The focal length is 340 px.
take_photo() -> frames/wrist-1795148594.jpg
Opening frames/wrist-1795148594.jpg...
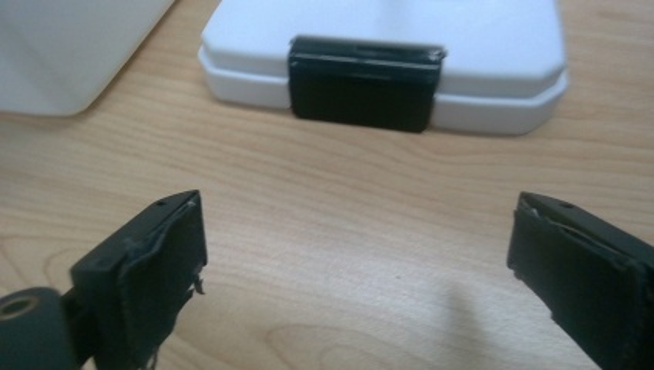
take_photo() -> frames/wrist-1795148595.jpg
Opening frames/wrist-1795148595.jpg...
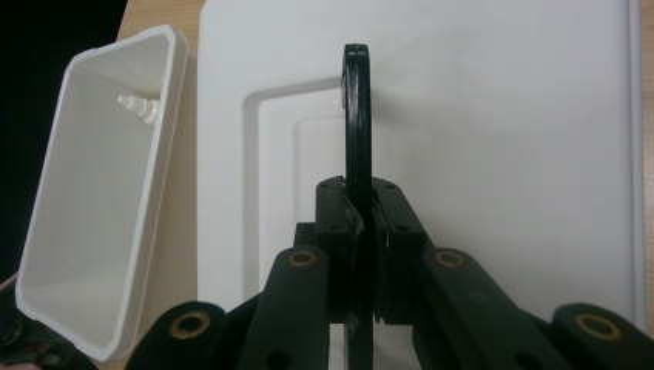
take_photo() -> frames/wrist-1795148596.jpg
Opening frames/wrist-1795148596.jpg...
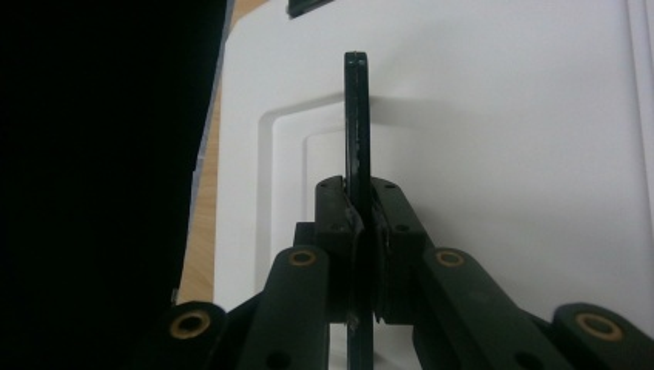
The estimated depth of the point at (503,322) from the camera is 56 millimeters.
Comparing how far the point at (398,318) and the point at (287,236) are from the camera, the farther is the point at (287,236).
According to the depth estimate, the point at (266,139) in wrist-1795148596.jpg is 254 millimeters from the camera.
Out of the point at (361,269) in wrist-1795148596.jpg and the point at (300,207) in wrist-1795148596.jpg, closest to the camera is the point at (361,269) in wrist-1795148596.jpg.
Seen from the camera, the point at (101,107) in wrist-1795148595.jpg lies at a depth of 345 millimeters.
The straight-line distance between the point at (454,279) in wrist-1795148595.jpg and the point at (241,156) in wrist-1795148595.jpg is 172 millimeters.
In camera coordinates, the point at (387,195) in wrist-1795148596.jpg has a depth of 104 millimeters.
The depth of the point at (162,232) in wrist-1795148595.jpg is 239 millimeters.
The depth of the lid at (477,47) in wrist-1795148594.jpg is 149 millimeters.
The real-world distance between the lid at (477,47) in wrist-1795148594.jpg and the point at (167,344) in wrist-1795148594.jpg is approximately 174 millimeters.
